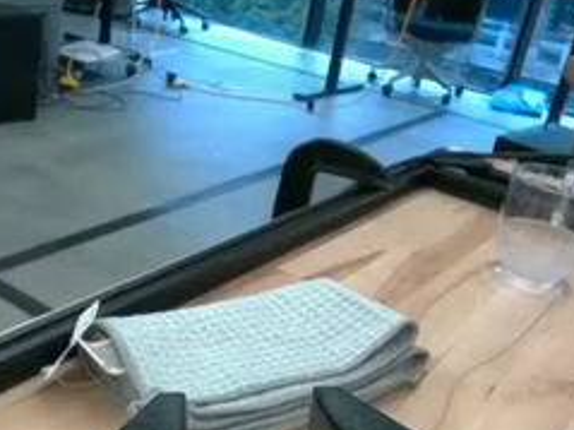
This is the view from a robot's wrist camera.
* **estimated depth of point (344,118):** 446.6 centimetres.
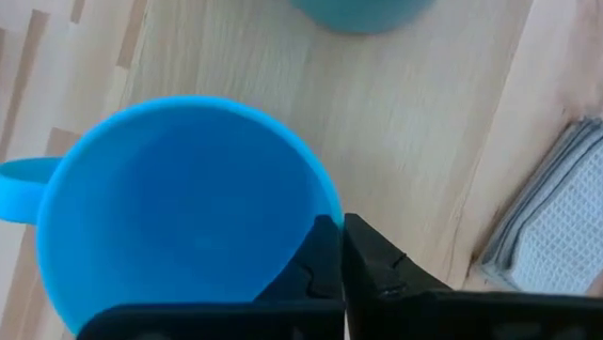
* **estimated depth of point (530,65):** 33.8 centimetres.
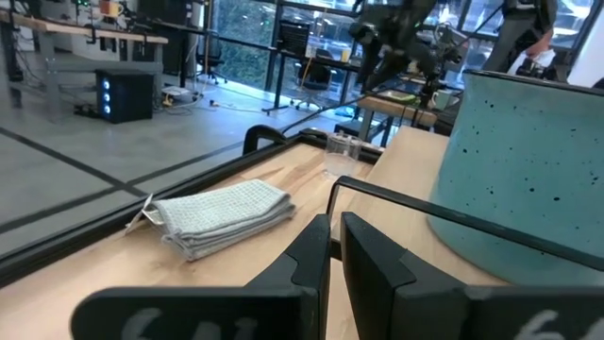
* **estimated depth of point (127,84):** 304.8 centimetres.
